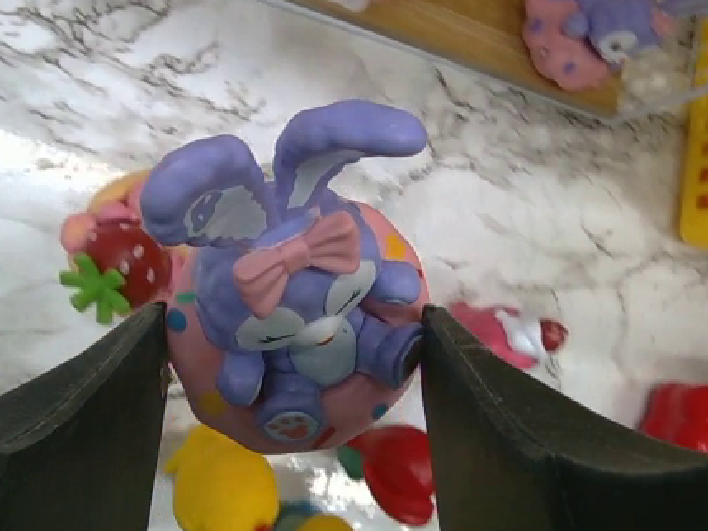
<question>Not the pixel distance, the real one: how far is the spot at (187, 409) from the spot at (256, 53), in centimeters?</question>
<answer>About 15.6 cm</answer>
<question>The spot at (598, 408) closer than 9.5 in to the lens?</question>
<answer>No</answer>
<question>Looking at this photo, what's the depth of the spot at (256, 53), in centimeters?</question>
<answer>About 28.1 cm</answer>
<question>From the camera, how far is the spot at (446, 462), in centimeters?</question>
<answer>About 11.3 cm</answer>
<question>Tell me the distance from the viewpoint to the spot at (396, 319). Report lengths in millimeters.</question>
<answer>About 138 mm</answer>
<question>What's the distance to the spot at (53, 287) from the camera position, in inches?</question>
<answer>About 9.8 in</answer>
